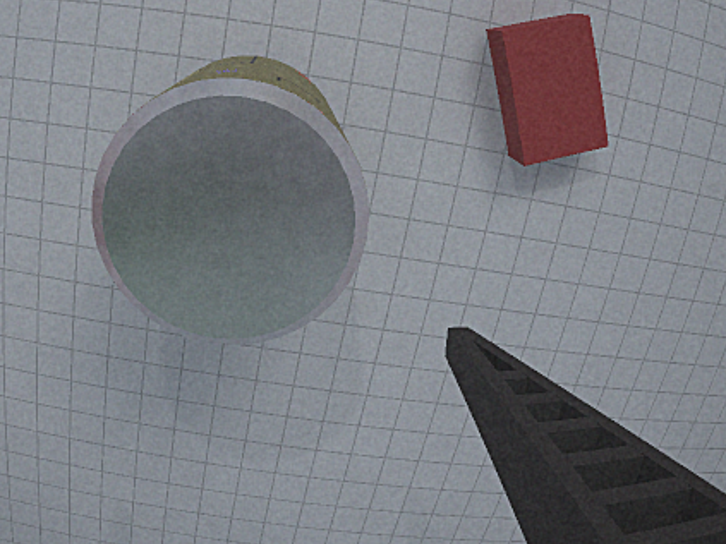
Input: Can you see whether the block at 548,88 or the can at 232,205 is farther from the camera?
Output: the block
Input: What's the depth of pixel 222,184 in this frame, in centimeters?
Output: 16.7 centimeters
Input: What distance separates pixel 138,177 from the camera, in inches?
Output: 6.4 inches
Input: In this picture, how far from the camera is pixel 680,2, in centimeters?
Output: 27.0 centimeters
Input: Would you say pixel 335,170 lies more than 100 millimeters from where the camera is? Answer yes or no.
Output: yes
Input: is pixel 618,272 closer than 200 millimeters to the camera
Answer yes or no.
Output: no
